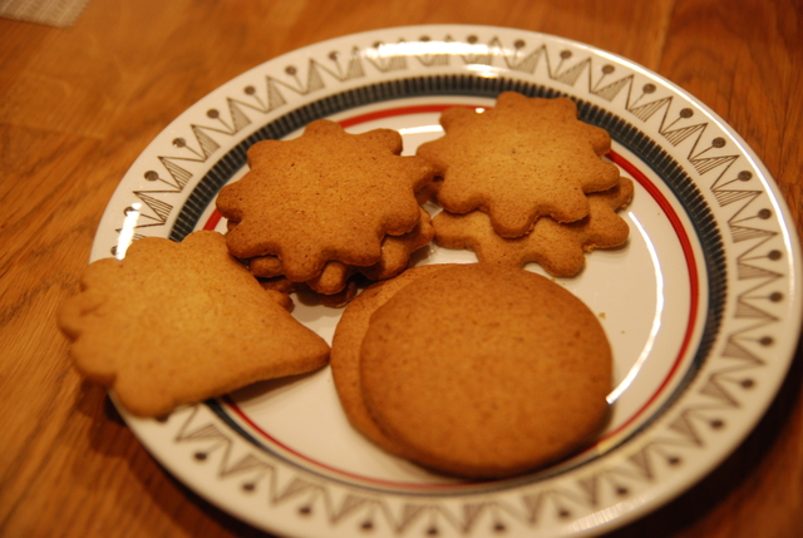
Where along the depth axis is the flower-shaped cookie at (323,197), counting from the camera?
Approx. 235 mm
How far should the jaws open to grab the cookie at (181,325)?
Approx. 46 mm
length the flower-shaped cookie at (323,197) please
Approx. 61 mm
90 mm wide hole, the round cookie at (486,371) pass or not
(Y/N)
Y
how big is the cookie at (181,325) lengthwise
Approx. 72 mm
